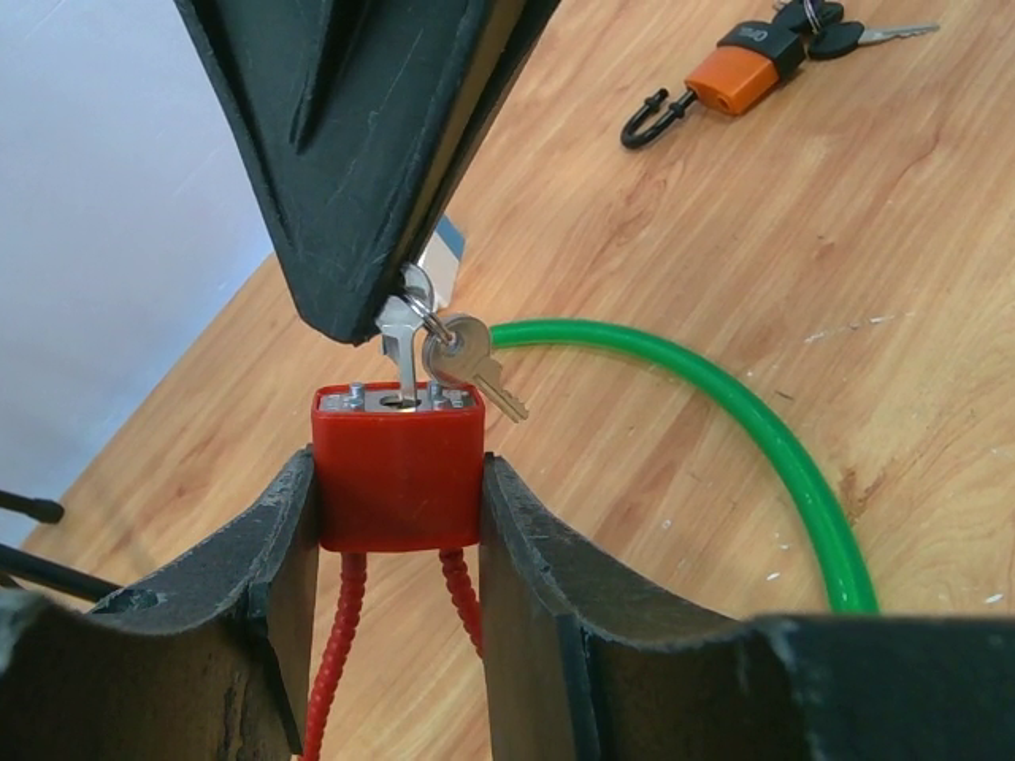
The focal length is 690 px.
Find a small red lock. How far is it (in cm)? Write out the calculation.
Location: (397, 455)
Edge pixels: (316, 470), (483, 463)
Size in the image = √((483 − 316)² + (470 − 463)²) = 167 px
True size ≈ 3.2 cm
Distance from the camera = focal length × true size / size in the image = 690 × 3.2 / 167 = 13.2 cm
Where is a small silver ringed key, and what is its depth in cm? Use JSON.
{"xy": [457, 363], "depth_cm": 13.6}
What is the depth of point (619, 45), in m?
0.473
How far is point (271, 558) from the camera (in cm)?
8.8
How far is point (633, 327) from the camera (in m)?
0.315
